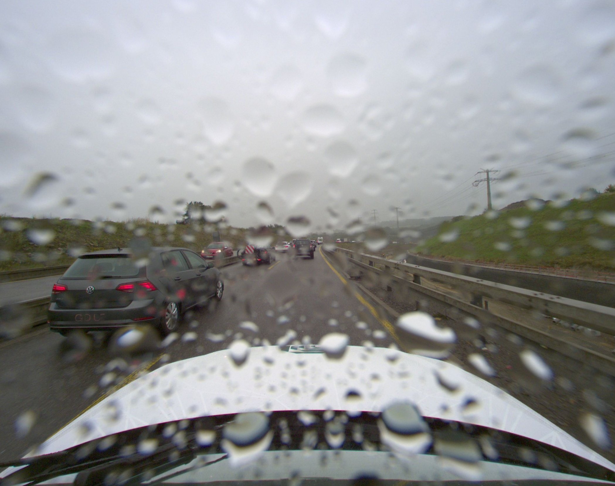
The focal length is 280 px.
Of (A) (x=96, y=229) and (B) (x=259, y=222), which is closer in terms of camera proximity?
(B) (x=259, y=222)

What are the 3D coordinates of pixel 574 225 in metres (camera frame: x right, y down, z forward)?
(57.18, -3.80, 62.47)

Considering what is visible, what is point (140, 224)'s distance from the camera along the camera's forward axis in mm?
41574

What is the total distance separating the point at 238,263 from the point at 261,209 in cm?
526

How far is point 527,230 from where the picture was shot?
77.6 m

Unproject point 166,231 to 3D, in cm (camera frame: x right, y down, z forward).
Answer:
(-2384, -192, 4718)

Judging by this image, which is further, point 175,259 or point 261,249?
point 261,249

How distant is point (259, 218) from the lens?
1674 centimetres

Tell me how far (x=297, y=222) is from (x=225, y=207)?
23.7 feet

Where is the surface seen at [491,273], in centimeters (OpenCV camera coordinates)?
(4334, 713, 6857)

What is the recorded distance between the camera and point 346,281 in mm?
10312

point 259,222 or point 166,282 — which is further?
point 259,222

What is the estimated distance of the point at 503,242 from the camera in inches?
3195

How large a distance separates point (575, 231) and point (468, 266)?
81.4 feet

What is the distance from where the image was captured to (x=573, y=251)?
2117 inches

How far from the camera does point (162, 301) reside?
4.39m

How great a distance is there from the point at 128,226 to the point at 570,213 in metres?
97.1

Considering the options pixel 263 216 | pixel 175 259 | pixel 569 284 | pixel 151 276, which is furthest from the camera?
pixel 569 284

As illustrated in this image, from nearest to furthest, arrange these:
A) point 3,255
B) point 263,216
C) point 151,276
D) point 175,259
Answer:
point 151,276
point 175,259
point 263,216
point 3,255

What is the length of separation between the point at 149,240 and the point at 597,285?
6247 cm

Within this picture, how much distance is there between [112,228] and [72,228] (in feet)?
20.9

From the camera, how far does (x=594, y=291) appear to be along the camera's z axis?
4163cm

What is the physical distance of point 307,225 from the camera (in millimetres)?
22292
